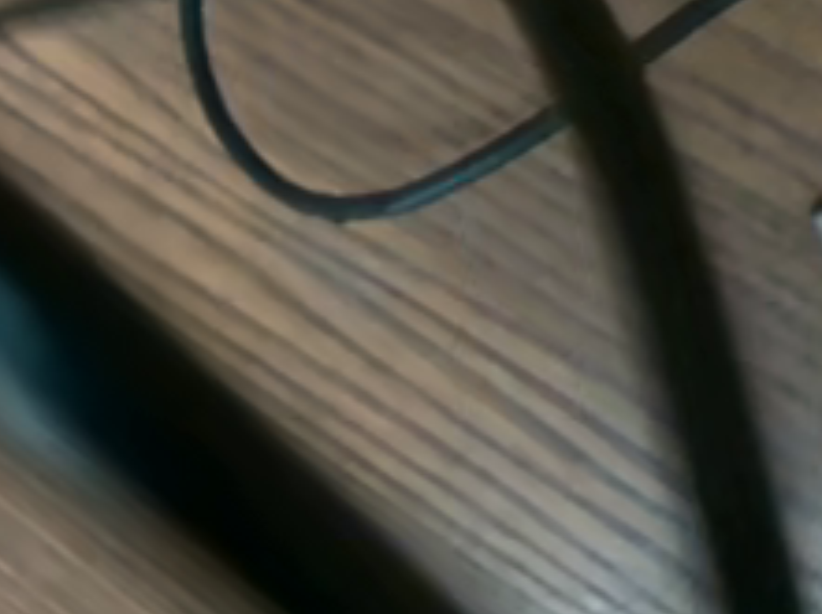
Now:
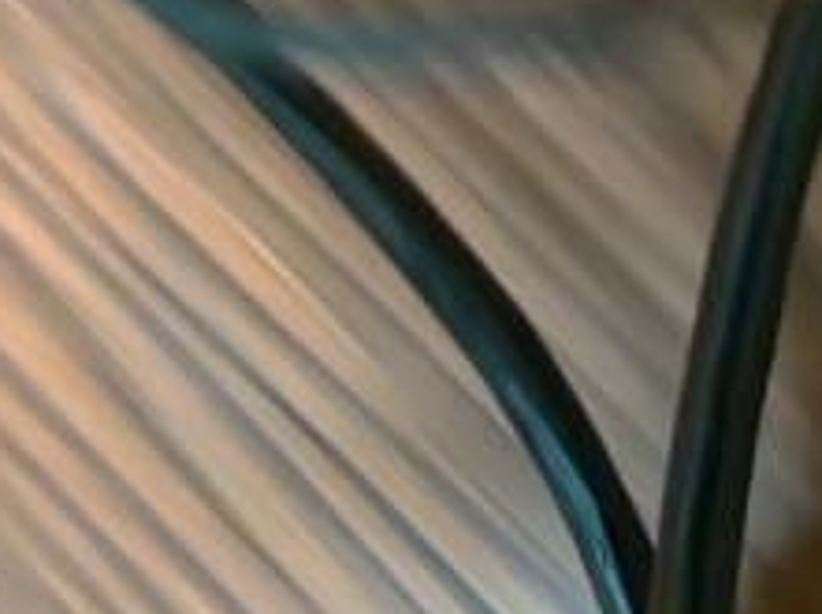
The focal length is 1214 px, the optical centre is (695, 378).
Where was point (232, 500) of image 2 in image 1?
[355, 352]
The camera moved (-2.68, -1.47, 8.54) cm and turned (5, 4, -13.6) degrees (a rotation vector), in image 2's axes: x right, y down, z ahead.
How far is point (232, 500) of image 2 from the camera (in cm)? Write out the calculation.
In image 1: (355, 352)
Lens distortion: small
Corrected for the turn = (355, 352) rotated by (-5, -4, 13.6) degrees = (266, 367)
Disparity in y = 367 − 500 = -133 px
Pixels from centre = 367 − 378 = -11 px
Depth = (focal length × move down − pixels from centre × move ahead) / disparity = (1214 × (-1.47) − (-11) × 8.54) / (-133) = (-1784.58 − (-93.94)) / (-133) = -1690.64 / (-133) = 12.7 cm
